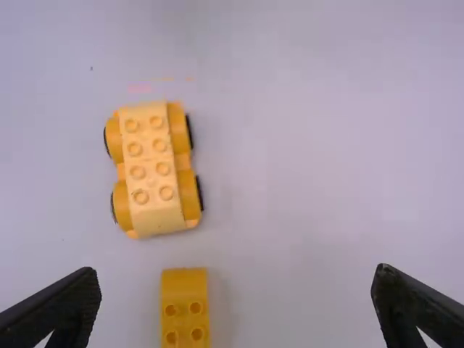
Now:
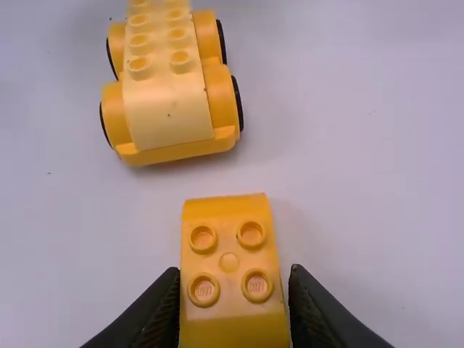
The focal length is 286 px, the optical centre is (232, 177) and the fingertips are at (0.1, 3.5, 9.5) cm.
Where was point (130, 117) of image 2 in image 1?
[133, 219]
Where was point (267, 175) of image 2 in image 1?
[217, 238]
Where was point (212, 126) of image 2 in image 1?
[184, 219]
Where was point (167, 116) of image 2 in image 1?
[158, 227]
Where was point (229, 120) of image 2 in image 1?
[194, 215]
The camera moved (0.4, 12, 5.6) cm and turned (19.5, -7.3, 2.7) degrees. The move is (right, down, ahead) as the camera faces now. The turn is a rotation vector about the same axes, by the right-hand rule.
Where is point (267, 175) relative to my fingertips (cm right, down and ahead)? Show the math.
Same point in image 1: (217, 238)
Lens distortion: small
With the camera's turn undone = (217, 238) rotated by (-19.5, 7.3, -2.7) degrees = (260, 353)
Disparity in y = 353 - 175 = 178 px
Pixels from centre = 353 - 177 = 176 px
Depth = (focal length * move down - pixels from centre * move ahead) / disparity = (286 * 12 - 176 * 5.6) / 178 = (3432 - 985.6) / 178 = 2446.4 / 178 = 13.7 cm
Right of the camera = (x - centre x) * depth / focal length = (267 - 232) * 13.7 / 286 = 1.7 cm
Down from the camera = (y - centre y) * depth / focal length = (175 - 177) * 13.7 / 286 = -0.1 cm
Offset = (right, down, depth) - fingertips = (1.7, -0.1, 13.7) - (0.1, 3.5, 9.5) = (1.6, -3.6, 4.2) cm
If I closed now, would that point be between the fingertips? no
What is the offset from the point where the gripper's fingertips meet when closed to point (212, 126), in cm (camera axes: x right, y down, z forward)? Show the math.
Same point in image 1: (184, 219)
Lens distortion: small
With the camera's turn undone = (184, 219) rotated by (-19.5, 7.3, -2.7) degrees = (222, 329)
Disparity in y = 329 - 126 = 203 px
Pixels from centre = 329 - 177 = 152 px
Depth = (focal length * move down - pixels from centre * move ahead) / disparity = (286 * 12 - 152 * 5.6) / 203 = (3432 - 851.2) / 203 = 2580.8 / 203 = 12.7 cm
Right of the camera = (x - centre x) * depth / focal length = (212 - 232) * 12.7 / 286 = -0.9 cm
Down from the camera = (y - centre y) * depth / focal length = (126 - 177) * 12.7 / 286 = -2.3 cm
Offset = (right, down, depth) - fingertips = (-0.9, -2.3, 12.7) - (0.1, 3.5, 9.5) = (-1.0, -5.8, 3.2) cm
If I closed now, would that point be between the fingertips? no
